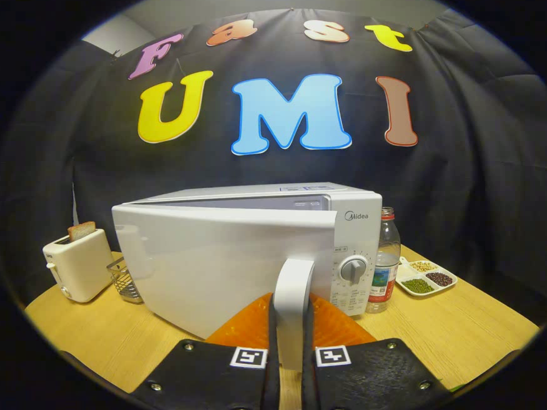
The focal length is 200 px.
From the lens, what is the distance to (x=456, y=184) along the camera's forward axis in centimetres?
51.1

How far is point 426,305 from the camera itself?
26.8 cm

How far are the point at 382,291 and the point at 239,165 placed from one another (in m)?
0.515

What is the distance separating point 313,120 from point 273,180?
234 millimetres

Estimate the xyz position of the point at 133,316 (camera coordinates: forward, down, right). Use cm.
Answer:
(28.2, 25.4, -29.7)

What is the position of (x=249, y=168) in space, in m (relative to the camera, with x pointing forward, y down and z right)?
(0.586, -0.123, -0.071)

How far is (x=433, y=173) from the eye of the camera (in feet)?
1.759

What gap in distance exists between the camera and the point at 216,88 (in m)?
0.559

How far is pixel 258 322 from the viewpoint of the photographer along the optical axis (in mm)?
96

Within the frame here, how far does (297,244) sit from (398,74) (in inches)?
31.80

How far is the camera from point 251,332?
86 millimetres

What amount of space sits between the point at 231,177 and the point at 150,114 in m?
0.442

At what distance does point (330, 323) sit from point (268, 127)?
0.580 metres

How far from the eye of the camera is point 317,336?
0.265 ft

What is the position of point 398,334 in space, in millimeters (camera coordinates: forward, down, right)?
(219, 240, 197)

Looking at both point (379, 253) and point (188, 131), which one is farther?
point (188, 131)

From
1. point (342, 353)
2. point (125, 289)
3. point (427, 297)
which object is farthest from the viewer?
point (125, 289)

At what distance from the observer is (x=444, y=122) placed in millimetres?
489

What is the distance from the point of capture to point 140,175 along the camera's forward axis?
0.612 m

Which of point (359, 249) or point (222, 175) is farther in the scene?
point (222, 175)

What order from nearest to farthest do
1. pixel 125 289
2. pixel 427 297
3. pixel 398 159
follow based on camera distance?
pixel 427 297, pixel 125 289, pixel 398 159

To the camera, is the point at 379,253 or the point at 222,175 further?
the point at 222,175

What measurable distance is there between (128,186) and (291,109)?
63.9 cm
